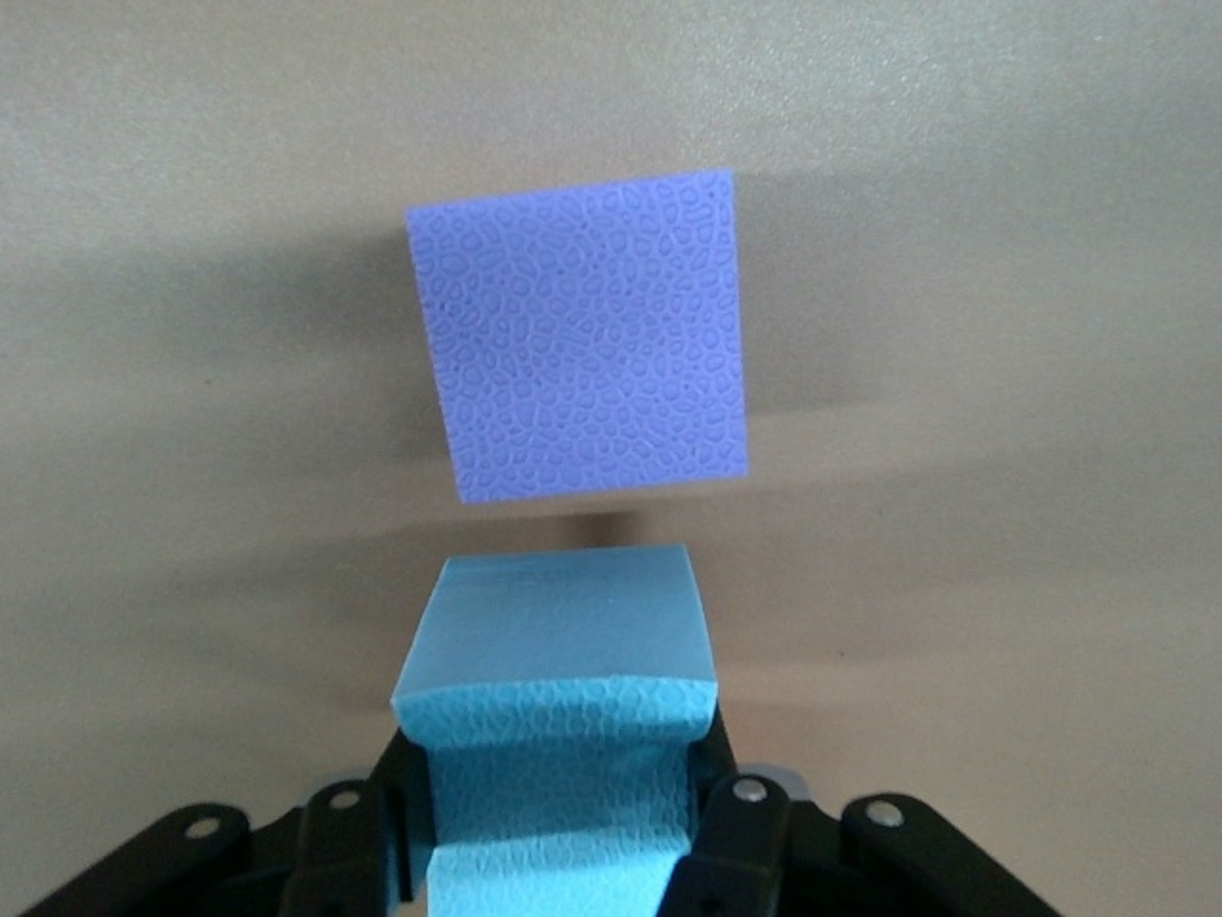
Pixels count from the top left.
Query: With image rows numbered from the top starting at zero, is the row number of the purple block at pixel (x=583, y=304) larger than that of the blue block at pixel (x=558, y=688)?
Result: No
Query: Turn the image a quarter turn anticlockwise: which of the blue block at pixel (x=558, y=688) or the purple block at pixel (x=583, y=304) is then nearer the left-hand edge?
Result: The purple block
